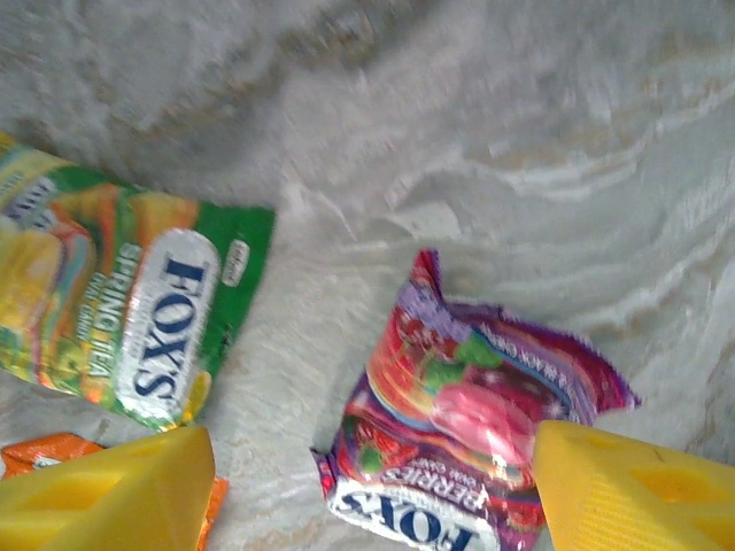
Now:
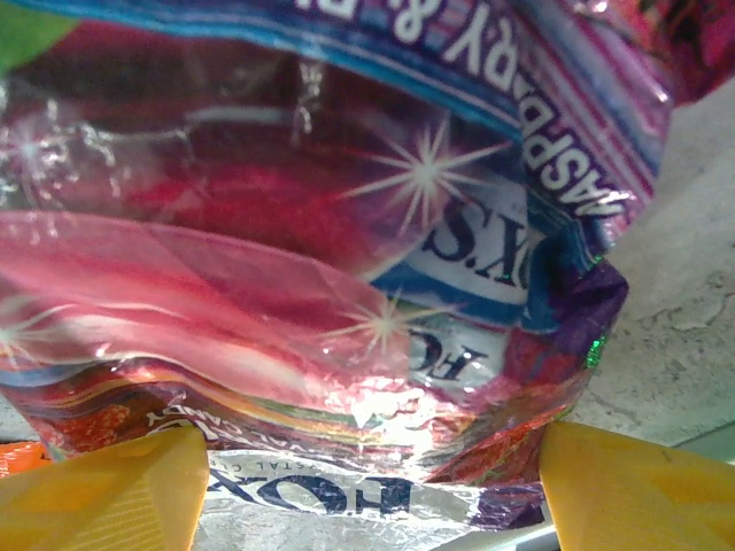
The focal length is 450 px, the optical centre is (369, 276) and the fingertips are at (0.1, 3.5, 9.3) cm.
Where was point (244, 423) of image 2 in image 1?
[458, 467]
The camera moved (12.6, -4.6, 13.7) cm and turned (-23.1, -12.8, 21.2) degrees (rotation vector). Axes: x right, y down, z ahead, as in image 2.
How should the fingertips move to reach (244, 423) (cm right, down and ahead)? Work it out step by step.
Match in image 1: (458, 467)
Lens distortion: small
With the camera's turn undone = (458, 467) rotated by (23.1, 12.8, -21.2) degrees = (590, 222)
Disparity in x = 590 − 244 = 346 px
Pixels from centre = 590 − 369 = 221 px
Depth = (focal length × move right − pixels from centre × move ahead) / disparity = (450 × 12.6 − 221 × 13.7) / 346 = (5670 − 3027.7) / 346 = 2642.3 / 346 = 7.6 cm
Right of the camera = (x − centre x) × depth / focal length = (244 − 369) × 7.6 / 450 = -2.1 cm
Down from the camera = (y − centre y) × depth / focal length = (423 − 276) × 7.6 / 450 = 2.5 cm
From the fingertips = (right, down, depth) − fingertips = (-2.1, 2.5, 7.6) − (0.1, 3.5, 9.3) = (-2.2, -1.0, -1.7) cm
Between the fingers? maybe
